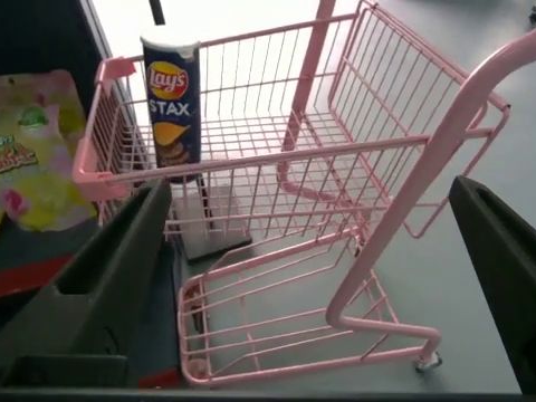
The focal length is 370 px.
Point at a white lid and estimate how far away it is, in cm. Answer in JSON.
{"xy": [172, 38], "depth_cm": 41.6}
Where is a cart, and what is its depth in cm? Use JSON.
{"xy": [460, 101], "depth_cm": 34.7}
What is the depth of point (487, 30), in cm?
263.3
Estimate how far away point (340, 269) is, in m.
1.133
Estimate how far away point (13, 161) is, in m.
0.537
